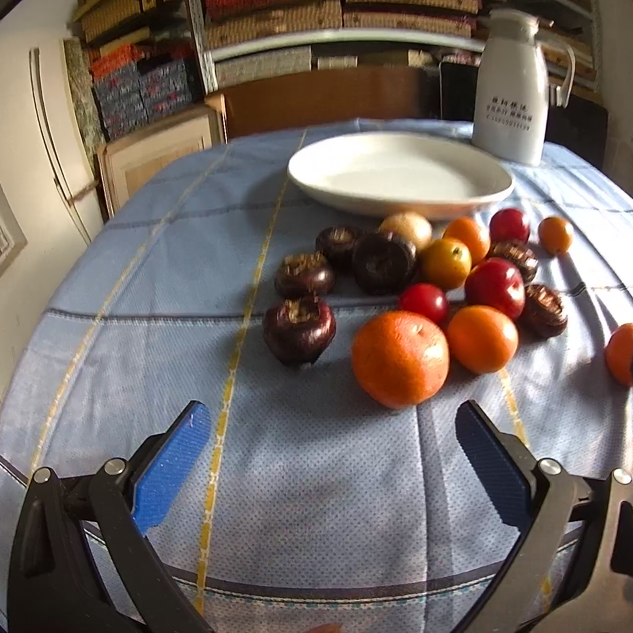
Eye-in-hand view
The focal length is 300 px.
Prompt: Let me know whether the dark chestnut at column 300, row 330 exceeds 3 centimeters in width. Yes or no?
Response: yes

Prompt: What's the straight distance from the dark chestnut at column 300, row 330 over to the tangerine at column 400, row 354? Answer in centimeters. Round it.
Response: roughly 6 centimeters

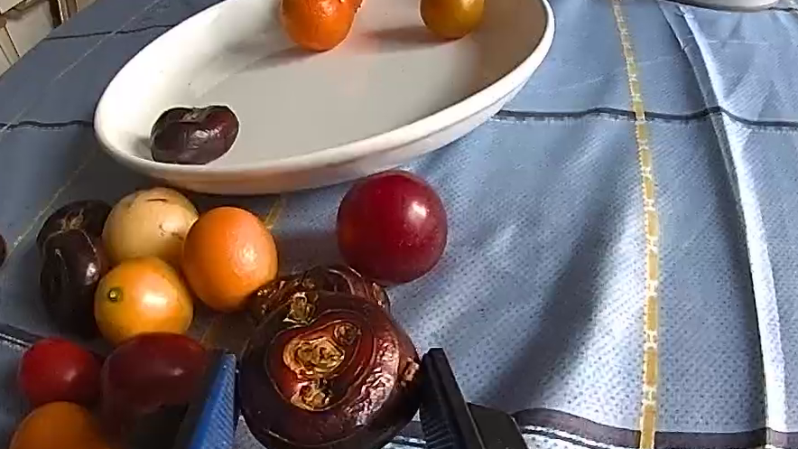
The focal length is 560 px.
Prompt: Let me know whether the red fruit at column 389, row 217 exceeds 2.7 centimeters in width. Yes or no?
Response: yes

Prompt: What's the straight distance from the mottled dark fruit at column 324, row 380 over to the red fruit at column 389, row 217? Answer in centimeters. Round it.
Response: roughly 8 centimeters

